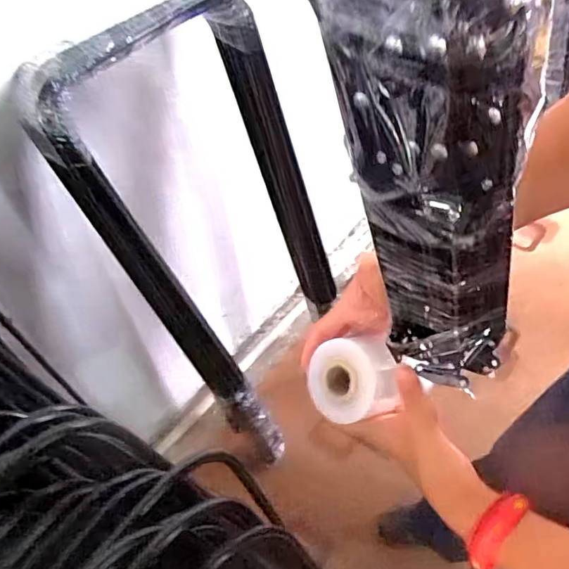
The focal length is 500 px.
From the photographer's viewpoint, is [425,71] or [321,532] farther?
[321,532]

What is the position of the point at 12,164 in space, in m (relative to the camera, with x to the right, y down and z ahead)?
(-0.390, -0.170, 0.780)

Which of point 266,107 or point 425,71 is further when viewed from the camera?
point 266,107

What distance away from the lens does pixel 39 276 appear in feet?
2.977

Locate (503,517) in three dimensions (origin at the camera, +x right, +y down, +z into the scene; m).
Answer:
(0.147, 0.156, 0.313)

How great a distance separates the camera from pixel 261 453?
1.142m

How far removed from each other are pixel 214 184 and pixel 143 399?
1.649ft

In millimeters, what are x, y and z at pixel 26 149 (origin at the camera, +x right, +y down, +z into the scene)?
(-376, -195, 794)

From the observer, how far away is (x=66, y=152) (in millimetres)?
666

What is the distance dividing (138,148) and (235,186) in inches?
9.00

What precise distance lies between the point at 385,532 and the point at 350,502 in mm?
128

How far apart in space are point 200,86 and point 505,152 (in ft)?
2.460

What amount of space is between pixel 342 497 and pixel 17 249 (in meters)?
0.817

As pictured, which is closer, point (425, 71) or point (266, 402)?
point (425, 71)

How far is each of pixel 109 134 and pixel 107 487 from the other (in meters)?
0.681

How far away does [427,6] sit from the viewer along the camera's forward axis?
181 mm

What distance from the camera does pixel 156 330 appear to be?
115.7cm

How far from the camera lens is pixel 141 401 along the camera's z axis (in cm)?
114.0

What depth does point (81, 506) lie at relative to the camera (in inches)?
13.75

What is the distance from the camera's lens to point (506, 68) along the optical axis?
19.7 centimetres

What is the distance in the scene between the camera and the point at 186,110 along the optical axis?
2.996 feet

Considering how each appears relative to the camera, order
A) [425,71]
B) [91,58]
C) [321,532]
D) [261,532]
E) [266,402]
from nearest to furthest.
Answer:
[425,71] → [261,532] → [91,58] → [321,532] → [266,402]

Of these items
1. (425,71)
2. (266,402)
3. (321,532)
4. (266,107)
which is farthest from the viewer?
(266,402)
